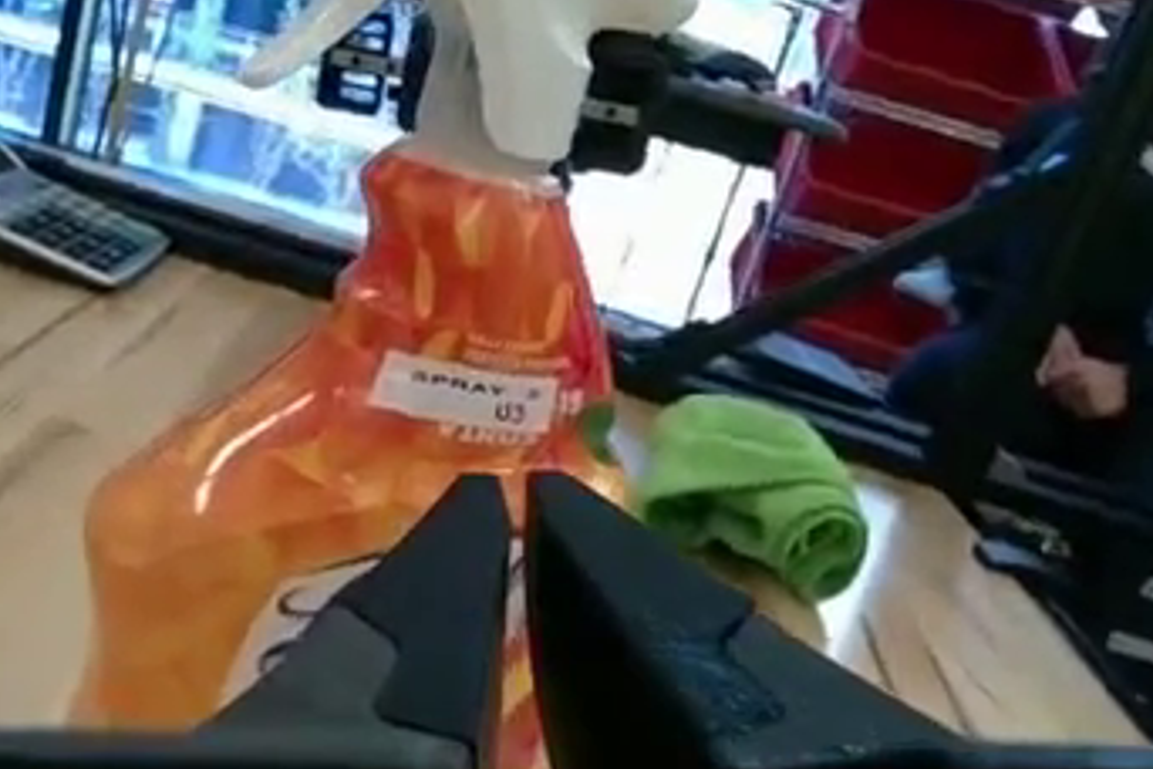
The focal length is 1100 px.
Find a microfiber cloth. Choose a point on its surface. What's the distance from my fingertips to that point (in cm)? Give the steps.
Where the fingertips would meet: at (519, 531), depth ≈ 11.0 cm
Microfiber cloth: at (750, 490), depth ≈ 54.0 cm
Ahead = object depth - fingertip depth = 54.0 - 11.0 = 43.0 cm
Right of the fingertips ≈ 15.4 cm
Down from the fingertips ≈ 5.5 cm
Straight-line distance = √(ahead² + right² + down²) = √(43.0² + 15.4² + 5.5²) = 46.0 cm
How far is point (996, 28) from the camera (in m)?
2.351
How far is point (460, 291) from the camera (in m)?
0.210
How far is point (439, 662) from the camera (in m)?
0.067
